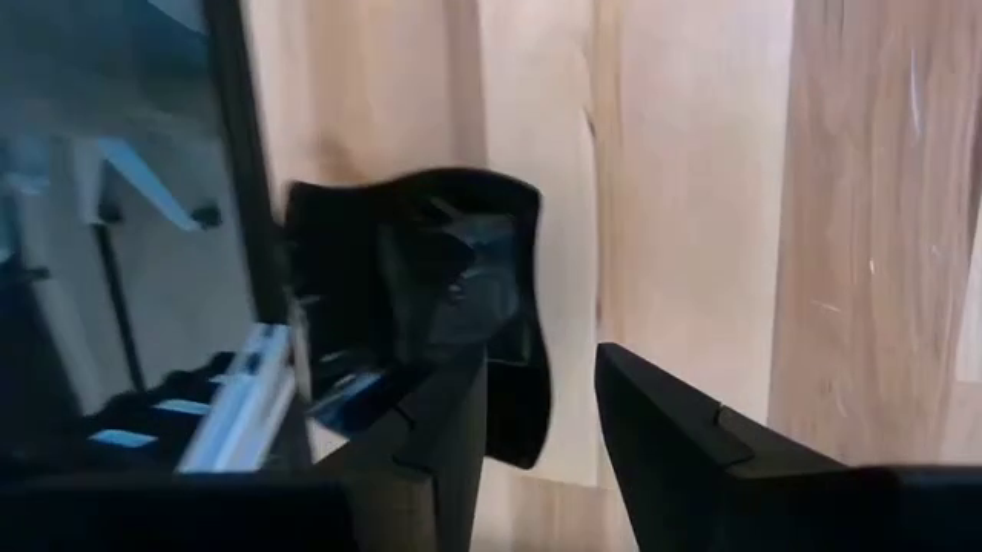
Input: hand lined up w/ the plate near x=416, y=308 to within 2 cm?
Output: no
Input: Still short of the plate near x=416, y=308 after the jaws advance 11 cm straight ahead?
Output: no
